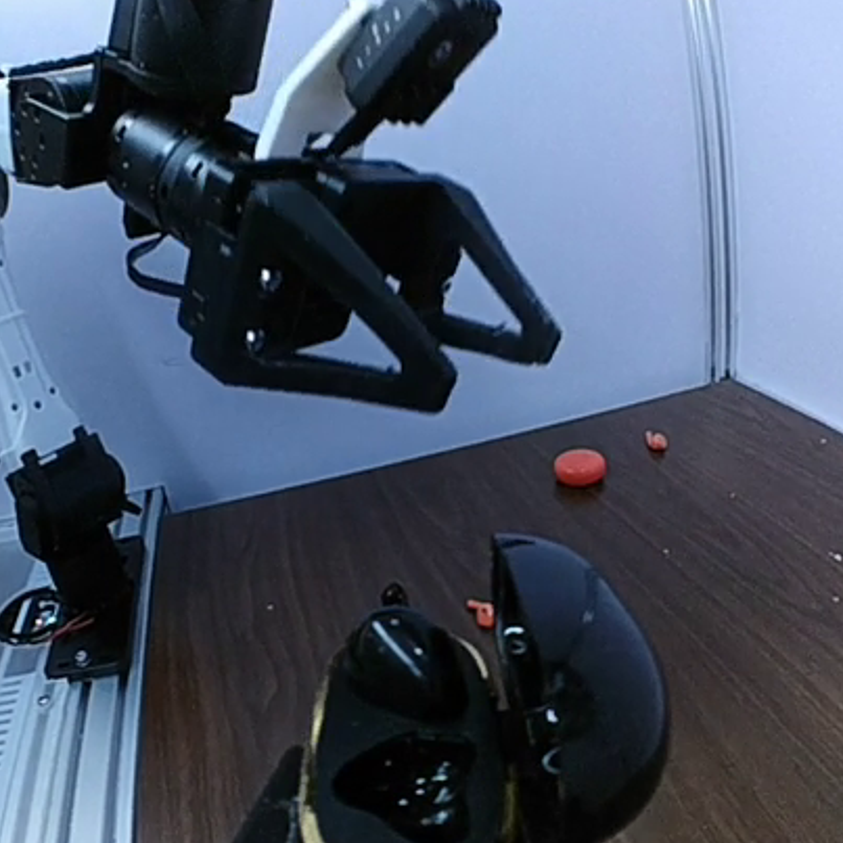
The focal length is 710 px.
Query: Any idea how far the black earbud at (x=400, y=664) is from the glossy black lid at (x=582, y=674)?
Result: 0.022 m
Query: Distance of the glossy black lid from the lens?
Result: 0.076 m
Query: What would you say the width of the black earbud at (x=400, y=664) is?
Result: 0.015 m
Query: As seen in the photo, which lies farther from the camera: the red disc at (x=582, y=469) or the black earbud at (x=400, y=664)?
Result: the red disc
